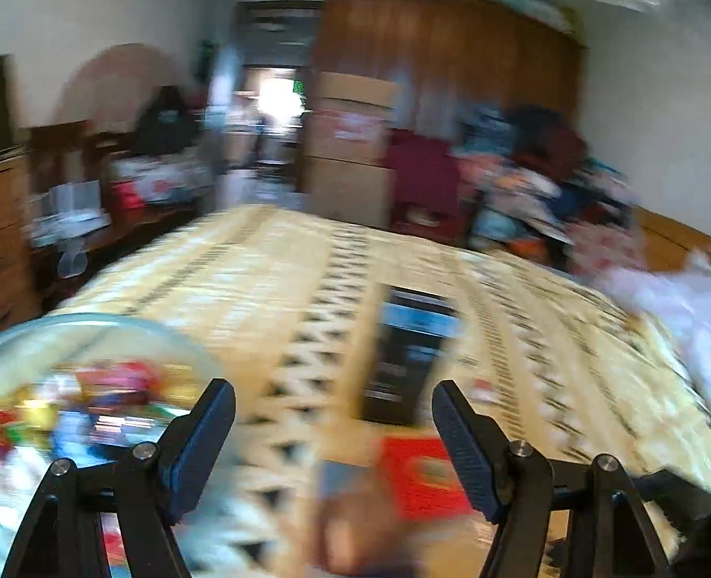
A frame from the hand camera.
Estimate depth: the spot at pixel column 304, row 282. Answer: Approximately 0.787 meters
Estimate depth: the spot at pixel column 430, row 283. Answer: Approximately 0.963 meters
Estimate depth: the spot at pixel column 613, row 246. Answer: Approximately 1.204 meters
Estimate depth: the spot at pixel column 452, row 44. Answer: Approximately 1.658 meters
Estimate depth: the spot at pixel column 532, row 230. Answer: Approximately 1.566 meters
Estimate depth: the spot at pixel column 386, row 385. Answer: Approximately 0.426 meters
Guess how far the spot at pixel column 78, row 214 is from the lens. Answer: Approximately 1.021 meters
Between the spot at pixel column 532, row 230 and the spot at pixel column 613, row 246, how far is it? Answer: Approximately 0.476 meters
